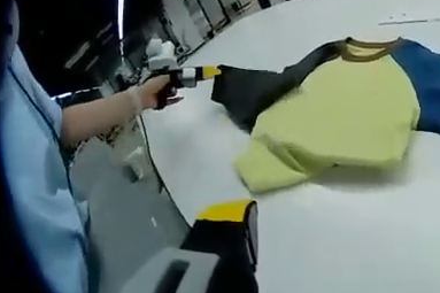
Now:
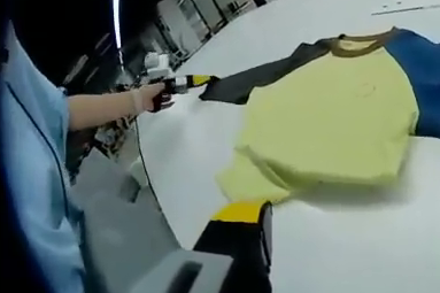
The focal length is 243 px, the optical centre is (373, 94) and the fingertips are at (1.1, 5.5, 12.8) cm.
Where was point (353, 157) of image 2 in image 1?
[364, 145]
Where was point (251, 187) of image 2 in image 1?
[268, 172]
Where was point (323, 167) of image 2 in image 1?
[339, 151]
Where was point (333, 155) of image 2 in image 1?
[346, 143]
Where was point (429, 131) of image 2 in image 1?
[428, 127]
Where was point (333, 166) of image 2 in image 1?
[347, 151]
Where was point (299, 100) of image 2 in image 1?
[312, 97]
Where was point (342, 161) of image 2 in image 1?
[355, 147]
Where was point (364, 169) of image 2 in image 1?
[375, 154]
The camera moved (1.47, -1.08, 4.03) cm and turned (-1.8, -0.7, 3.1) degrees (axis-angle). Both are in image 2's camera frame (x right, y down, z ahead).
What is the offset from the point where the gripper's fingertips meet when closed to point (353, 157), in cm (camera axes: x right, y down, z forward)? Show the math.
Same point in image 1: (364, 145)
Lens distortion: small
With the camera's turn undone = (364, 145) rotated by (1.8, 0.7, -3.1) degrees = (370, 137)
Disparity in y = 137 - 157 = -20 px
Pixels from centre = 137 - 94 = 43 px
Depth = (focal length * move down - pixels from centre * move ahead) / disparity = (243 * (-1.08) - 43 * 4.03) / (-20) = (-262.44 - 173.29) / (-20) = -435.73 / (-20) = 21.8 cm
Right of the camera ≈ -1.9 cm
Down from the camera ≈ 5.9 cm
Offset = (right, down, depth) - fingertips = (-1.9, 5.9, 21.8) - (1.1, 5.5, 12.8) = (-3.0, 0.4, 9.0) cm
Between the fingers? no
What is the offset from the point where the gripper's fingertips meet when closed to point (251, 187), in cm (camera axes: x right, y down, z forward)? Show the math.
Same point in image 1: (268, 172)
Lens distortion: too large to triangulate
Depth ≈ 22.8 cm
Right of the camera ≈ -13.5 cm
Down from the camera ≈ 10.3 cm
Offset = (right, down, depth) - fingertips = (-13.5, 10.3, 22.8) - (1.1, 5.5, 12.8) = (-14.6, 4.8, 10.0) cm
Between the fingers? no
